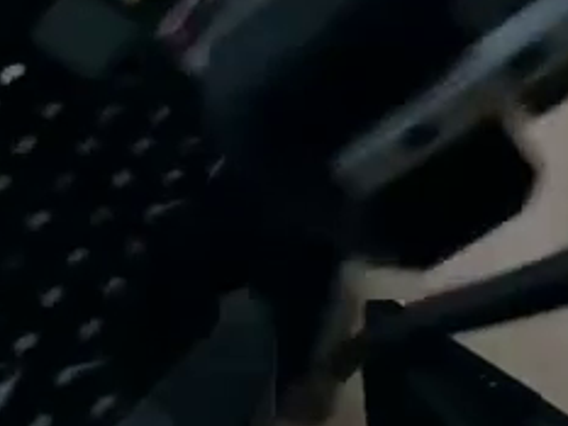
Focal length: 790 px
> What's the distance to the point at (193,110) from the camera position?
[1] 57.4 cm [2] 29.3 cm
1
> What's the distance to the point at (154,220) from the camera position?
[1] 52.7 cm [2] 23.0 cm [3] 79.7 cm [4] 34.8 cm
1
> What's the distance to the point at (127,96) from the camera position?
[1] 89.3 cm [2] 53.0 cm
2
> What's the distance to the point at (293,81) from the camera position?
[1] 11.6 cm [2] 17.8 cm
1
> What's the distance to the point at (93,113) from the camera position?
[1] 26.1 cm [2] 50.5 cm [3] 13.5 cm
2
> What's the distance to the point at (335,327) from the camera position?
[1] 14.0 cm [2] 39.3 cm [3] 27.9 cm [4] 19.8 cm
2
